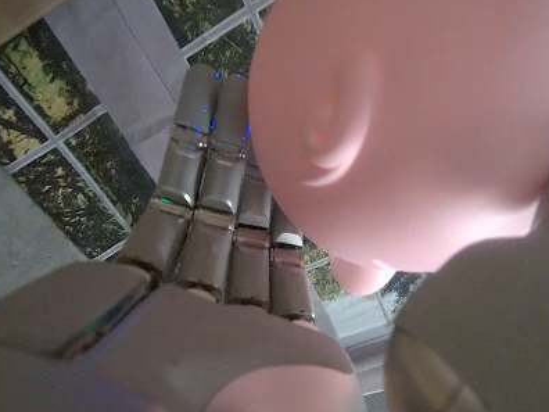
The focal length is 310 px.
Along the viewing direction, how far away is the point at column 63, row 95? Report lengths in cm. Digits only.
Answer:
52.3
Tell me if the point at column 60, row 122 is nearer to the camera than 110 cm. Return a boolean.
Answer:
True
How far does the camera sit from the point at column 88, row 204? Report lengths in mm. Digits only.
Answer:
599
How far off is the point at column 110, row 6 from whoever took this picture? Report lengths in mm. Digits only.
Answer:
460
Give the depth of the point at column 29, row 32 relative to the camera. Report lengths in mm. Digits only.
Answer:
491
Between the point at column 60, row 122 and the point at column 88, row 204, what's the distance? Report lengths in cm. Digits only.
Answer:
13.4
